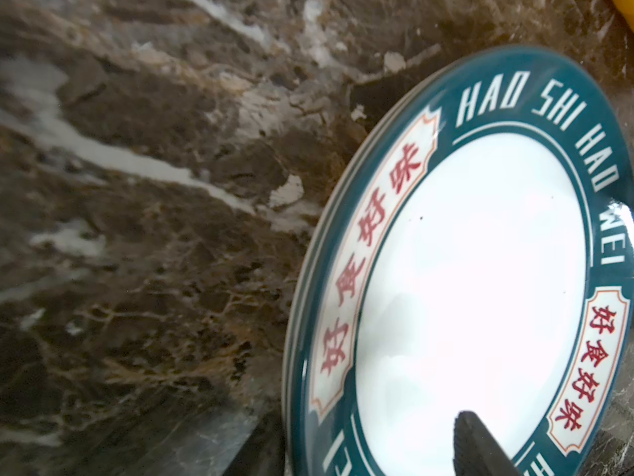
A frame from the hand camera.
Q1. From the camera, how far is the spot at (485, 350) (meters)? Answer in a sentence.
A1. Looking through the camera, the spot at (485, 350) is about 0.144 m away.

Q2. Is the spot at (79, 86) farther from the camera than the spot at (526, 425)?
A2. No.

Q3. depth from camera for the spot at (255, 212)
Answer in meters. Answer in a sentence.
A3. The photo places the spot at (255, 212) at a depth of 0.107 m.

